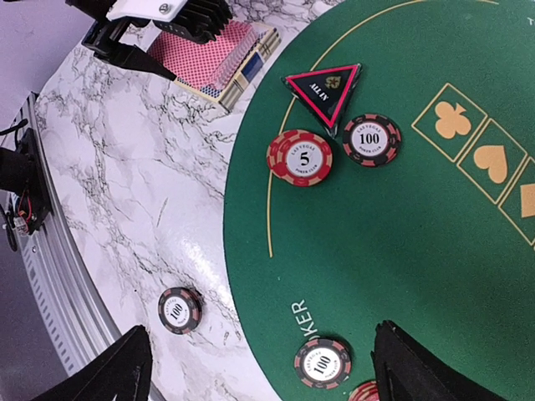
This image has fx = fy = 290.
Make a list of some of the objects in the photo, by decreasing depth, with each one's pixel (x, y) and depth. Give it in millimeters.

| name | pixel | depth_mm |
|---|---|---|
| black poker chip | [179, 308] | 218 |
| red poker chip | [271, 154] | 215 |
| black triangular all-in button | [327, 93] | 210 |
| red poker chip | [303, 159] | 203 |
| black poker chip | [369, 139] | 192 |
| black poker chip | [324, 363] | 175 |
| green poker mat | [437, 241] | 173 |

